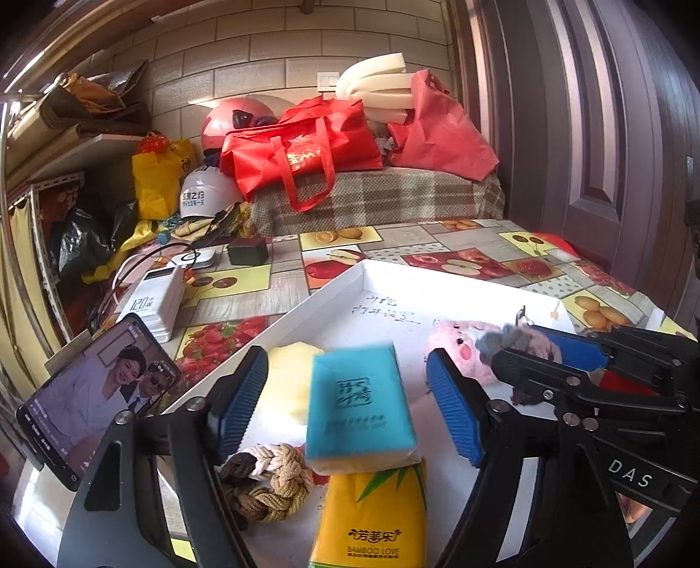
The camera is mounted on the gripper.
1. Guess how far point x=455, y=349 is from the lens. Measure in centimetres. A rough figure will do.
about 18 cm
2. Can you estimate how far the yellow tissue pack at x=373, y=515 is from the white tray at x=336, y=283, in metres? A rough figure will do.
about 0.23 m
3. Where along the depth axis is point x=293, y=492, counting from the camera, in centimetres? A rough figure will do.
about 11 cm
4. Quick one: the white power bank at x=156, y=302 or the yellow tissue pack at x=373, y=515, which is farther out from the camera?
the white power bank
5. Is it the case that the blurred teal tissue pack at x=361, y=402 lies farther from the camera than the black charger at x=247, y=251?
no
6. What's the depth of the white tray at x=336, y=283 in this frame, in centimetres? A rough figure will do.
about 29 cm
